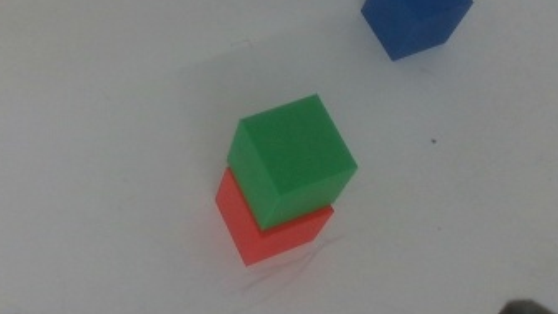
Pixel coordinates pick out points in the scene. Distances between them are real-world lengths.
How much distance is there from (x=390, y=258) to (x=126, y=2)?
28.1 centimetres

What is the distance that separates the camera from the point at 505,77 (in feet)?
2.000

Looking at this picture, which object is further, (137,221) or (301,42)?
(301,42)

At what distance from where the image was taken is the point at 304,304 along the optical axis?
481 millimetres

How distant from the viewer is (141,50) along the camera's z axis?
1.859ft

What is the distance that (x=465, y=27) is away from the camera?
2.067 feet

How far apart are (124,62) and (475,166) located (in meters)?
0.268

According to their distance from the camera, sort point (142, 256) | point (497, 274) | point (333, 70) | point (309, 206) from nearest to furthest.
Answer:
point (309, 206), point (142, 256), point (497, 274), point (333, 70)

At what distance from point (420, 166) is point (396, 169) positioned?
0.71 inches

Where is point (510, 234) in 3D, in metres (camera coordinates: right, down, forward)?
(0.161, 0.054, 0.536)

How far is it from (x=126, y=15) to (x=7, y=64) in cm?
10.1

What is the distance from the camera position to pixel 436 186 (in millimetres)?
546

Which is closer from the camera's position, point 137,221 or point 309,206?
point 309,206

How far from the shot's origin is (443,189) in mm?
545

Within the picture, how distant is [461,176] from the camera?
0.553 meters

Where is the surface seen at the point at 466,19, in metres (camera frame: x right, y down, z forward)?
(0.154, -0.113, 0.636)

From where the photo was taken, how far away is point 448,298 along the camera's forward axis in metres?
0.502

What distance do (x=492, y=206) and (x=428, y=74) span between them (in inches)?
4.66

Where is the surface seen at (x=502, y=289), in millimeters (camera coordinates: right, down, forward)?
(149, 89, 513)

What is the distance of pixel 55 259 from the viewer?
459 mm

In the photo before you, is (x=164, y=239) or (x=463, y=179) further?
(x=463, y=179)

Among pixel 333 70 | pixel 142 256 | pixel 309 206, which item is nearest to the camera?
pixel 309 206

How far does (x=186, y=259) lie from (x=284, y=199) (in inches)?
4.19
